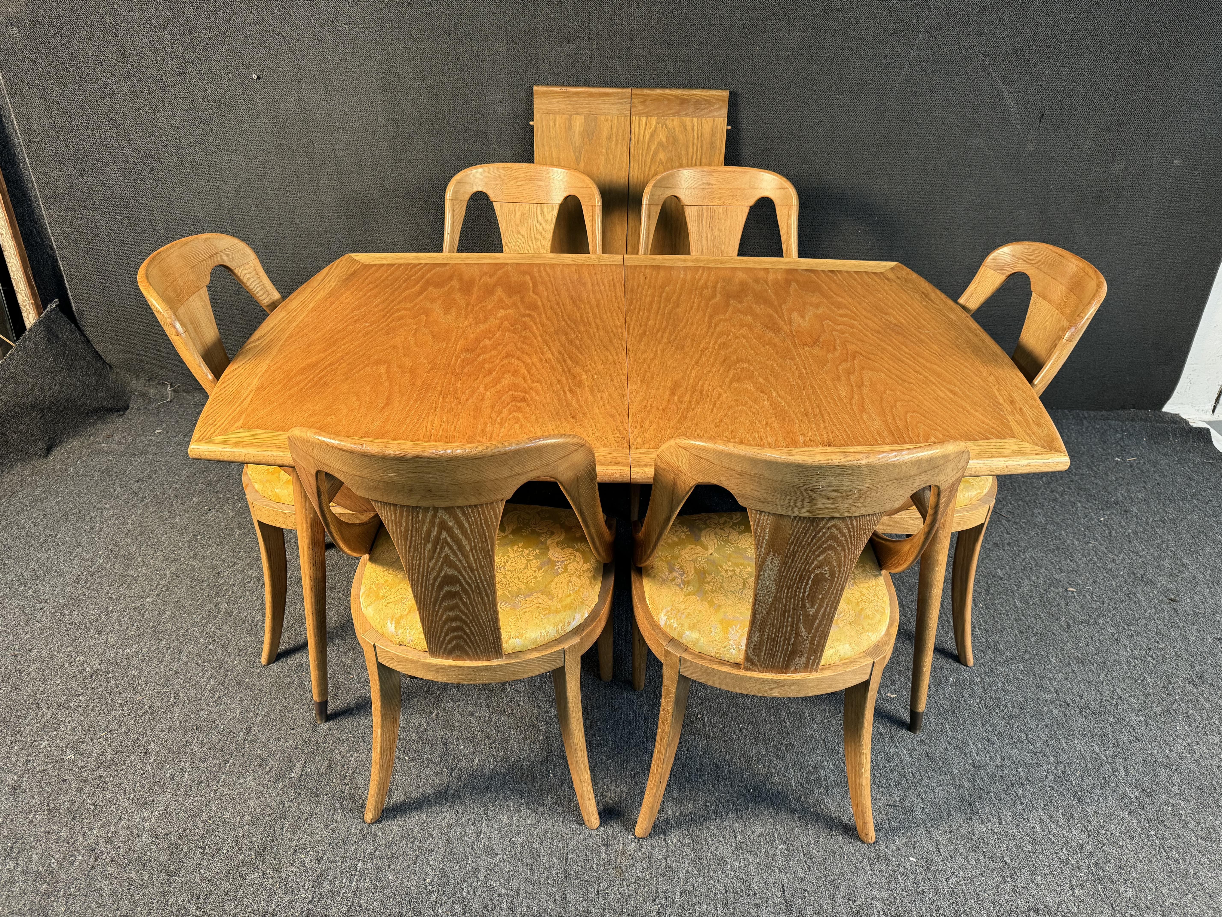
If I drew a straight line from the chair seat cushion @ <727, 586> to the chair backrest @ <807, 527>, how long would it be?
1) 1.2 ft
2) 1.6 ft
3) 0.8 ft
1) 1.2 ft
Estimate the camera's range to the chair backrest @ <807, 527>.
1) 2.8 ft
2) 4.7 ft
2) 4.7 ft
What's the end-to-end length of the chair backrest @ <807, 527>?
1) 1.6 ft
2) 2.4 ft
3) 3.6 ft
1) 1.6 ft
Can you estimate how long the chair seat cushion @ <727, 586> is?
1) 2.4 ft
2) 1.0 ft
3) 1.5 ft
3) 1.5 ft
